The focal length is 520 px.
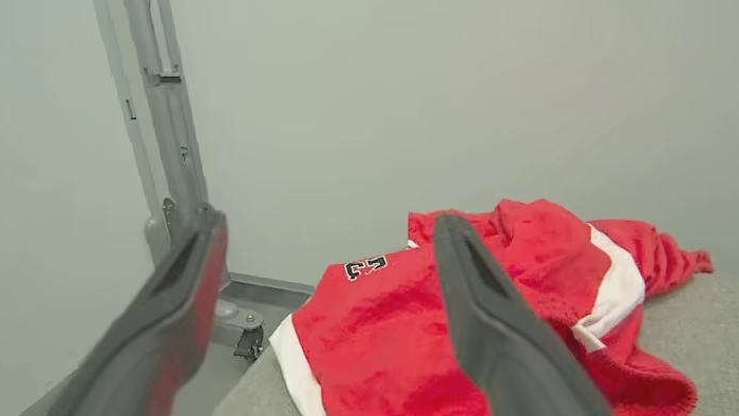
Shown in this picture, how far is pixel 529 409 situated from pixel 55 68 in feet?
2.737

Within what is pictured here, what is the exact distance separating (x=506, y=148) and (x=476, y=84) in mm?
101

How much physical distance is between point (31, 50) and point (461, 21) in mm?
602

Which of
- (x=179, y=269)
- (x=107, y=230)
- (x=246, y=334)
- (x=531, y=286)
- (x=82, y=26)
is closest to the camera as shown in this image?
(x=179, y=269)

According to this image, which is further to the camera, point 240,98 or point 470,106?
point 240,98

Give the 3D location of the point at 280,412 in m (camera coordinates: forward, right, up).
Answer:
(0.348, -0.060, -0.139)

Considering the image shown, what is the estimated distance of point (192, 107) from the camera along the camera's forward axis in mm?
933

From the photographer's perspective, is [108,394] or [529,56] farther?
[529,56]

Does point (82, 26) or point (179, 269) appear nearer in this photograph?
point (179, 269)

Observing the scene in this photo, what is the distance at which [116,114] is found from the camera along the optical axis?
822mm

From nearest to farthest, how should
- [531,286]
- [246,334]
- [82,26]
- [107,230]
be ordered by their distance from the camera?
[531,286]
[82,26]
[107,230]
[246,334]

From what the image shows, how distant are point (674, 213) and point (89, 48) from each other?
2.894ft

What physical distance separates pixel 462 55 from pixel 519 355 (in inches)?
27.92

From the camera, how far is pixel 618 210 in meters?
0.755

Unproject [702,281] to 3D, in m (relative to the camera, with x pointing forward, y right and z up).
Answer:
(0.457, 0.277, -0.061)

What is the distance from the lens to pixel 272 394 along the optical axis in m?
0.366

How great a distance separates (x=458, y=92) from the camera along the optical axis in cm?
76.1

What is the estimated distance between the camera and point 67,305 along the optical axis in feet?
2.529

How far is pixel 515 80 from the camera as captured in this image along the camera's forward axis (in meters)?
0.729

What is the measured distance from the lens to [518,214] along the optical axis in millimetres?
426

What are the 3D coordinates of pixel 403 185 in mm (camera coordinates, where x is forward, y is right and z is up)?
(852, 55, 38)

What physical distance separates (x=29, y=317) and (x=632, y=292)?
770 mm

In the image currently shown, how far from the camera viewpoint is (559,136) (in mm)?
741
